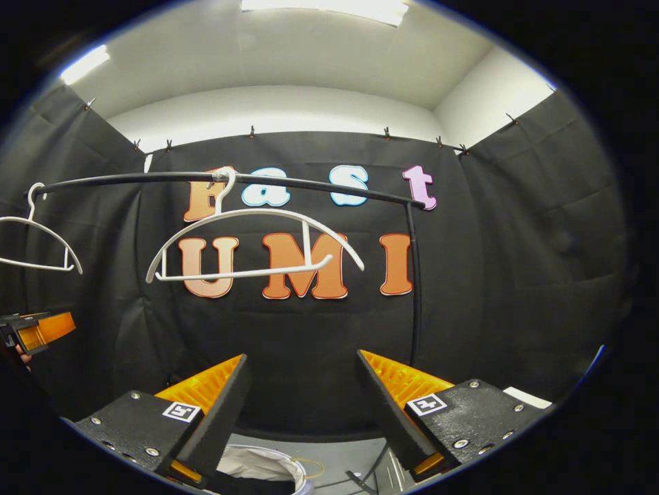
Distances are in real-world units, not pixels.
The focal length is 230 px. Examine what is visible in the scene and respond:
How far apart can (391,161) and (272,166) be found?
634mm

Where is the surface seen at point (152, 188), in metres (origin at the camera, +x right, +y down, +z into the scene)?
(-1.011, -0.412, 0.931)

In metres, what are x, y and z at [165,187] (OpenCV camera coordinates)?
(-0.911, -0.404, 0.956)

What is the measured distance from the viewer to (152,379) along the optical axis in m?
0.65

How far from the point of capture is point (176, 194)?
38.23 inches

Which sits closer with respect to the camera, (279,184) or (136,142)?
(279,184)

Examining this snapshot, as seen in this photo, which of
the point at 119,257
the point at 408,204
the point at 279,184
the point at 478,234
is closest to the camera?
the point at 279,184

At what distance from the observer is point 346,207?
101.9cm

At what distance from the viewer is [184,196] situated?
3.192 feet

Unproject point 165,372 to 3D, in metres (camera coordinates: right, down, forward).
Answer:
(-0.858, 0.785, 0.763)

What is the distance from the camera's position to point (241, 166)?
3.368 feet

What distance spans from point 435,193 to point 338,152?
1.900 feet

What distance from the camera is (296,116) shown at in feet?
5.50

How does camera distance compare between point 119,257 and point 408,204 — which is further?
point 119,257

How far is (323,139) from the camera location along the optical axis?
3.560 ft

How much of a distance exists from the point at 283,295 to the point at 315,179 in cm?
64.0

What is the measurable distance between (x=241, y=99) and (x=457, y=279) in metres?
2.39

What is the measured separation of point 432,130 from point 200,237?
2.48 meters

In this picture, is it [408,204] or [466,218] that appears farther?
[466,218]

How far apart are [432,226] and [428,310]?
1.534ft

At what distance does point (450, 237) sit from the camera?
1.04 m

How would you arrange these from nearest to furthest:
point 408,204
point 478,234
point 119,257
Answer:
point 408,204
point 119,257
point 478,234

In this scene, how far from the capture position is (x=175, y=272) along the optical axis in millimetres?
922
